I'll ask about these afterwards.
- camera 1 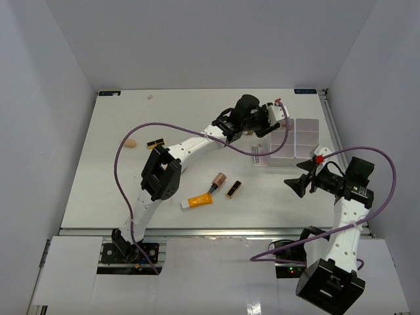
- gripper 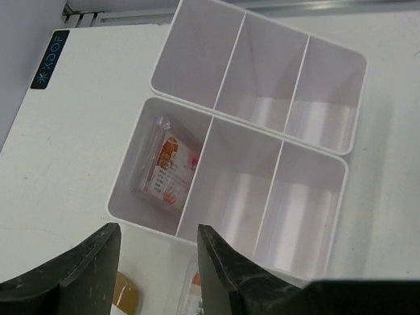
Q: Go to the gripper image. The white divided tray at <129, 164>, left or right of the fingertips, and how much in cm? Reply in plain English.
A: 2.4 cm to the left, approximately.
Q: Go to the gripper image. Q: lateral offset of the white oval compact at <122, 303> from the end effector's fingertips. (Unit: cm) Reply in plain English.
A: 4.0 cm to the left, more or less.
